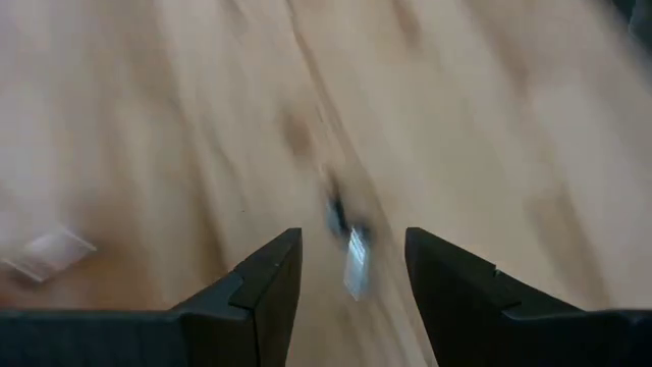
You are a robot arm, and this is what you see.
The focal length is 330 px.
**Question:** Please tell me the depth of the batteries at (355, 266) as seen from the camera. Report lengths in cm. Just the number.
**Answer:** 20.7

**Question:** Tell me how far into the scene the surface at (217, 161) sits, measured from the camera. Report lengths in cm. Just the number.
**Answer:** 22.4

**Question:** What depth would a depth sensor at the camera report for the surface at (620, 246) in cm? Just the number.
**Answer:** 21.3

